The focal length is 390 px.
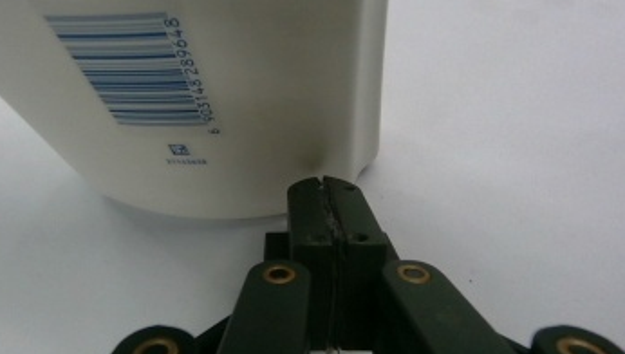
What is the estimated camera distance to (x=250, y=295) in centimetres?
6.4

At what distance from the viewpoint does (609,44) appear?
0.525ft

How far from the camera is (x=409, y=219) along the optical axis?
126 millimetres

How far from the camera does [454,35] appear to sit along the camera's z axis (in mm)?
165

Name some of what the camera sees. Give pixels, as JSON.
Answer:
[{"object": "white bottle", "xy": [203, 89]}]

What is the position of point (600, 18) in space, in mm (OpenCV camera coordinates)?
(116, -64, 167)

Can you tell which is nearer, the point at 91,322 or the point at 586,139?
the point at 91,322

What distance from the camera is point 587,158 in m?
0.14

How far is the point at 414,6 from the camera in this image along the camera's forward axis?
17.4 cm

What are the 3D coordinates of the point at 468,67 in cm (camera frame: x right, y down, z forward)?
(6.0, -4.2, 15.6)

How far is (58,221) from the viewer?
0.13m

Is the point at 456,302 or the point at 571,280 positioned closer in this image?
the point at 456,302

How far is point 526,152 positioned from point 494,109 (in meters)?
0.02

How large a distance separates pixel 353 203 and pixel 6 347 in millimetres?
111

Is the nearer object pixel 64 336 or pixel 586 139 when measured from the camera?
pixel 64 336

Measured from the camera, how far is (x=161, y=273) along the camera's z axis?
0.12m

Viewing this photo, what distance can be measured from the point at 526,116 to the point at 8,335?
7.23 inches

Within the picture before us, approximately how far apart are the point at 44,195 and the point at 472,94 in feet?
0.52
